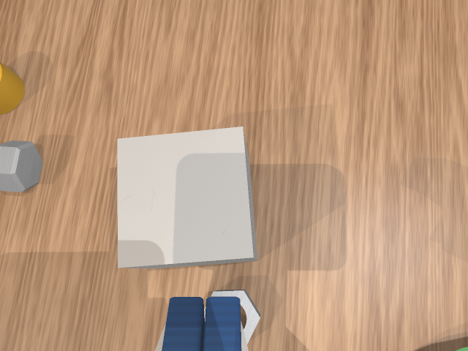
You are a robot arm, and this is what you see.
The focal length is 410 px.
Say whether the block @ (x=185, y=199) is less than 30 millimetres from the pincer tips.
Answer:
no
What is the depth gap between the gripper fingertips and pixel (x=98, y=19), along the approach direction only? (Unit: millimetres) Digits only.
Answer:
201
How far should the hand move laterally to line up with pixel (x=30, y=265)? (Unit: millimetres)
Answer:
left: 103
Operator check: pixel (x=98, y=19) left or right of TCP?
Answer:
left
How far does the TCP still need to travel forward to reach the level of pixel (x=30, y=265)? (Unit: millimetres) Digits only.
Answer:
94
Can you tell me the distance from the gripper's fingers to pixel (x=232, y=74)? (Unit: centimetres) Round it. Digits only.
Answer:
17
